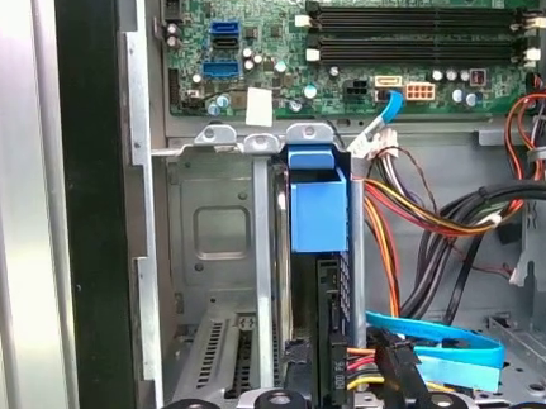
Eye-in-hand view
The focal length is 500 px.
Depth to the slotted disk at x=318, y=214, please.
0.188 m
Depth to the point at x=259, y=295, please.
0.196 m
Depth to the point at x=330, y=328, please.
0.198 m
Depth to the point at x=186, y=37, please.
0.318 m
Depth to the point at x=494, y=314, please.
0.357 m
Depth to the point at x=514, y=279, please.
0.332 m
